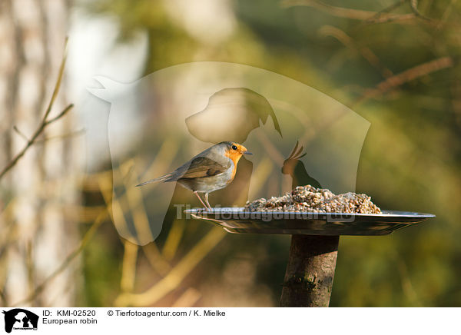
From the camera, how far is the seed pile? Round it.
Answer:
81 centimetres
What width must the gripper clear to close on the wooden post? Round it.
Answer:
6 centimetres
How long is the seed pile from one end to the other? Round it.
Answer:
15 centimetres
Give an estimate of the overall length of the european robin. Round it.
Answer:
14 centimetres
